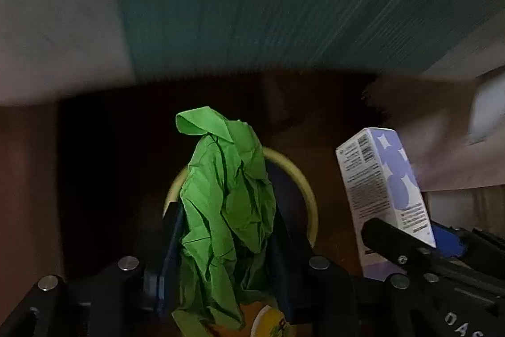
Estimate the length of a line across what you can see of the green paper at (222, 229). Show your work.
Physical size ≈ 3.0 cm
Edges: (187, 229), (271, 230)
Size in pixels = √((271 - 187)² + (230 - 229)²) = 84 px
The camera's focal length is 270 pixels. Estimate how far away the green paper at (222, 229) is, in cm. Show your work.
Distance from the camera = focal length · physical size / size in pixels = 270 · 3.0 / 84 = 9.6 cm
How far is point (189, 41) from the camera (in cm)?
12.6
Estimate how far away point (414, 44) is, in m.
0.139
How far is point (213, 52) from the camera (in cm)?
13.7
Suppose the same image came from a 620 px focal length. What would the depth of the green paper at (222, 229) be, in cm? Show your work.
Distance from the camera = focal length · physical size / size in pixels = 620 · 3.0 / 84 = 22.1 cm
